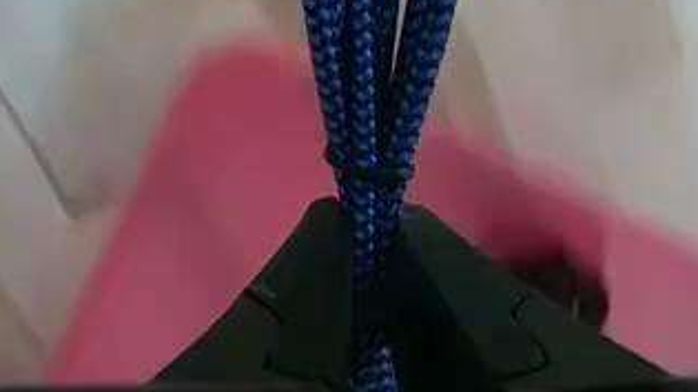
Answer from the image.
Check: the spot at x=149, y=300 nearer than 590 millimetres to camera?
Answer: Yes
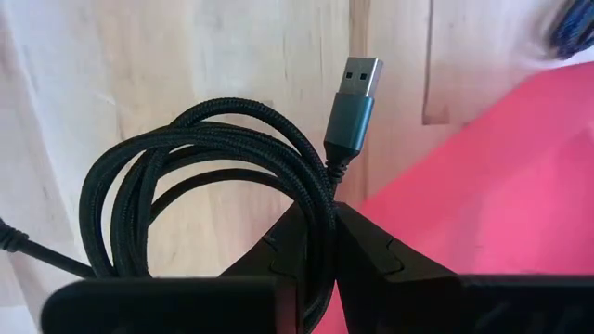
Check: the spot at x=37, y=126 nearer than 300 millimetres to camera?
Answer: Yes
